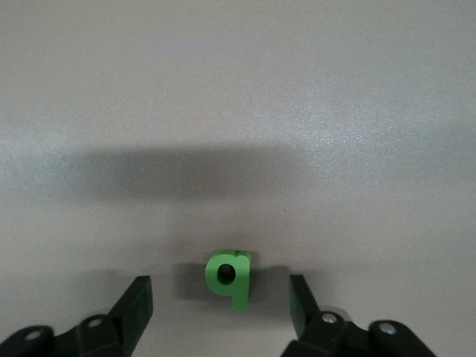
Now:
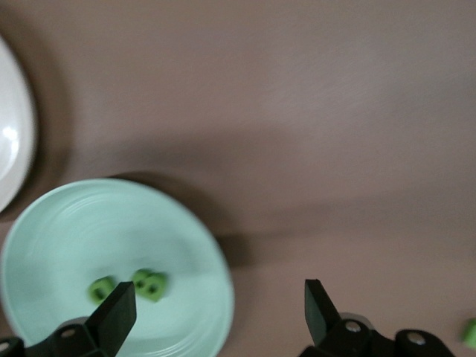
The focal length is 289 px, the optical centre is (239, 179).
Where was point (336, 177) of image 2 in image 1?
[23, 311]
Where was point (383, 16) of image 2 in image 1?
[78, 114]
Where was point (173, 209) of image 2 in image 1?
out of view
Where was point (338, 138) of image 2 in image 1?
[26, 260]
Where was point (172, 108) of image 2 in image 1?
out of view
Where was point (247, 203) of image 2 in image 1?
out of view
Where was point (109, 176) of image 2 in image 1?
out of view
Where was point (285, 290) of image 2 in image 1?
out of view
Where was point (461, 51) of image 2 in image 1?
[175, 169]
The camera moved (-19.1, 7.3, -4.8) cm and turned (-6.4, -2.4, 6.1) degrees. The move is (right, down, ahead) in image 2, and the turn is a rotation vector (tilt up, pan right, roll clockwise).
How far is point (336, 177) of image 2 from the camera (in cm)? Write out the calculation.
In image 1: (23, 311)
Lens distortion: small
Without the rotation = (23, 311) rotated by (6.4, 2.4, -6.1) degrees = (63, 290)
Disparity in x = 63 − 336 = -273 px
Pixels from centre = 63 − 239 = -176 px
Depth = (focal length × move right − pixels from centre × move ahead) ÷ disparity = (289 × (-19.1) − (-176) × (-4.8)) ÷ (-273) = (-5519.9 − 844.8) ÷ (-273) = -6364.7 ÷ (-273) = 23.3 cm
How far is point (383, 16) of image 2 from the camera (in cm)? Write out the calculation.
In image 1: (78, 114)
Lens distortion: small
Without the rotation = (78, 114) rotated by (6.4, 2.4, -6.1) degrees = (82, 98)
Disparity in x = 82 − 383 = -301 px
Pixels from centre = 82 − 239 = -157 px
Depth = (focal length × move right − pixels from centre × move ahead) ÷ disparity = (289 × (-19.1) − (-157) × (-4.8)) ÷ (-301) = (-5519.9 − 753.6) ÷ (-301) = -6273.5 ÷ (-301) = 20.8 cm
